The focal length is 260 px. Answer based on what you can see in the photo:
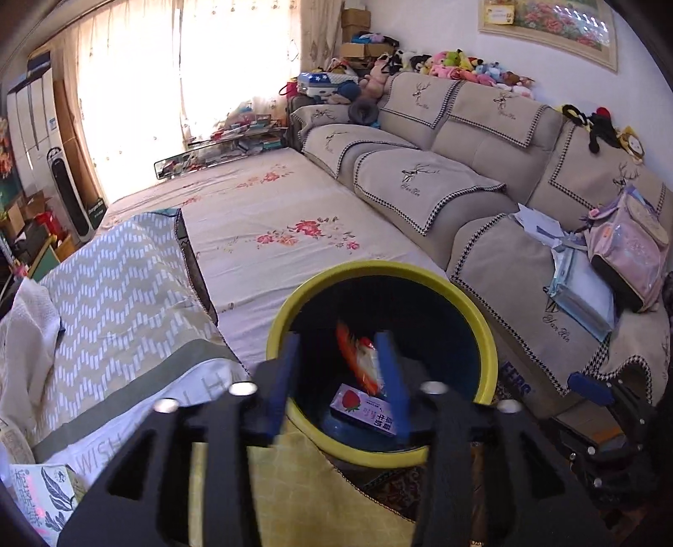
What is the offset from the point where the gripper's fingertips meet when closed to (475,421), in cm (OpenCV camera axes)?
(4.1, 0.7, -7.3)

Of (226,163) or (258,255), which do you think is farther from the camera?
(226,163)

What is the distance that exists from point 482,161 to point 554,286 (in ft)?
3.021

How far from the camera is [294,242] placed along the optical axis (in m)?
1.134

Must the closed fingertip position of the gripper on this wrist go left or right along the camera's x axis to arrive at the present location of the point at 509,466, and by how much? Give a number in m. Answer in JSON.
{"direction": "right", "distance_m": 0.043}

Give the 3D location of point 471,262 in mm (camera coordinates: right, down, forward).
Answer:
(467, -53, 798)

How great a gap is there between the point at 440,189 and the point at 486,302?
47.9 cm

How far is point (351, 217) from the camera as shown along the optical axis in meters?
1.282

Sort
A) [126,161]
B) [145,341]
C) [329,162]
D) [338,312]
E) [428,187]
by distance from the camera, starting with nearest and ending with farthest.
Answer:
1. [145,341]
2. [338,312]
3. [428,187]
4. [329,162]
5. [126,161]

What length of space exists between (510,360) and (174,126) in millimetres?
3021

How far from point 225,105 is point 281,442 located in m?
2.770

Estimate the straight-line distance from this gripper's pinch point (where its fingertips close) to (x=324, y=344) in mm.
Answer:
212

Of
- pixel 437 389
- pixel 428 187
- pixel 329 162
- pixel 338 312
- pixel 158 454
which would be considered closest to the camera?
pixel 158 454

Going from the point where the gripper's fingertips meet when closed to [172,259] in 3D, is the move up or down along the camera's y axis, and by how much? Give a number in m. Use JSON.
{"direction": "up", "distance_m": 0.058}

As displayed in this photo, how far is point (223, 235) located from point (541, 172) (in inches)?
64.74

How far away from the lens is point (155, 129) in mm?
1738

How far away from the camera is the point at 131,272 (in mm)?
228

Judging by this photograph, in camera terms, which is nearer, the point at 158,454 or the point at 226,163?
the point at 158,454

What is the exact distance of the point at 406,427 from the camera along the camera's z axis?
0.202ft

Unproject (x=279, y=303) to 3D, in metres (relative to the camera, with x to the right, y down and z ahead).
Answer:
(-0.190, 0.089, 0.884)

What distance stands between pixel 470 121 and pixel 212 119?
227.3 centimetres

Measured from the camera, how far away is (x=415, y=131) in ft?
5.013

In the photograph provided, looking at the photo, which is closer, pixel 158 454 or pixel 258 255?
pixel 158 454

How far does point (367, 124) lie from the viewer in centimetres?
180.5

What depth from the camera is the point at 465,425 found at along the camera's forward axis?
56mm

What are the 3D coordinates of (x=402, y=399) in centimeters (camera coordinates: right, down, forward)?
(2.1, 3.7, 7.1)

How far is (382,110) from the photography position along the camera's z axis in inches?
68.65
